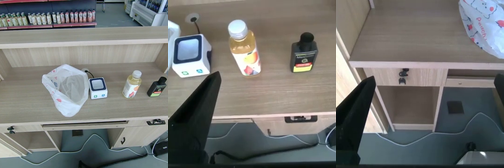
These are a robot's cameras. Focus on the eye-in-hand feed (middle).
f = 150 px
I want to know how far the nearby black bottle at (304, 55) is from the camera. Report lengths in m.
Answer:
0.367m
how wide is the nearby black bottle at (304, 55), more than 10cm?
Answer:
No
